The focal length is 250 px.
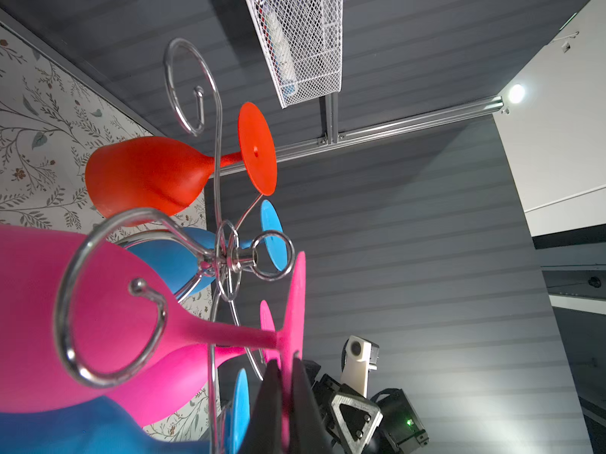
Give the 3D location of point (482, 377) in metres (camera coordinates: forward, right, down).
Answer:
(0.717, 0.471, 0.374)

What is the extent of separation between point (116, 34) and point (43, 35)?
11.2 cm

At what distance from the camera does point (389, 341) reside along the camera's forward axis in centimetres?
75.8

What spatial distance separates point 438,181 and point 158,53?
0.78 m

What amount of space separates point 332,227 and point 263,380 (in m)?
0.76

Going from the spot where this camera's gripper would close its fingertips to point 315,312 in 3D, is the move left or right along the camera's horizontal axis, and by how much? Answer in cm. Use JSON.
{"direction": "right", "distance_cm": 4.2}

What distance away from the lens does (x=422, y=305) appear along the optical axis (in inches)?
29.98

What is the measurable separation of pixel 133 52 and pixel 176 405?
1.767 feet

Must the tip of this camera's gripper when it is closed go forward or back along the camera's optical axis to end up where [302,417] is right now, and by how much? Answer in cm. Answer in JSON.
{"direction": "back", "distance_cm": 2.8}

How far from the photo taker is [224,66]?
1.671ft

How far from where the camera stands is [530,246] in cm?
75.0

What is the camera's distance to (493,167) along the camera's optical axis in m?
0.80

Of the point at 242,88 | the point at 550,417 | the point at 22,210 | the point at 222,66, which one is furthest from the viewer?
the point at 550,417

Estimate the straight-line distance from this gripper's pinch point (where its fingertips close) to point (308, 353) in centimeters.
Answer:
75.2

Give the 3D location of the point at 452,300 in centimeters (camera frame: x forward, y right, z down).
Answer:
(75.4, 41.5, 19.4)

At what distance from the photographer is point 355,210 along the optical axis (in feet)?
2.72

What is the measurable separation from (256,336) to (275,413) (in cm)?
4.2

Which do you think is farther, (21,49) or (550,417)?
(550,417)

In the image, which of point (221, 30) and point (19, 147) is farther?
point (221, 30)

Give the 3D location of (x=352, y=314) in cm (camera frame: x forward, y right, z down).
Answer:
(78.1, 14.3, 24.6)

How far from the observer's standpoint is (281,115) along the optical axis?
0.70m

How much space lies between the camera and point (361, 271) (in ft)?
2.61

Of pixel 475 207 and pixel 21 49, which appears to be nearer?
pixel 21 49

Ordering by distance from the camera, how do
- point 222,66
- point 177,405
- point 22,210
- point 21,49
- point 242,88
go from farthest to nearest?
1. point 242,88
2. point 222,66
3. point 21,49
4. point 22,210
5. point 177,405

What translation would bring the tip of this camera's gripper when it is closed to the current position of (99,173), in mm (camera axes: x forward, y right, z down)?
(124, -179, -97)

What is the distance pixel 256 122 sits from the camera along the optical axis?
225mm

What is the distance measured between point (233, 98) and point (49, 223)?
1.424 ft
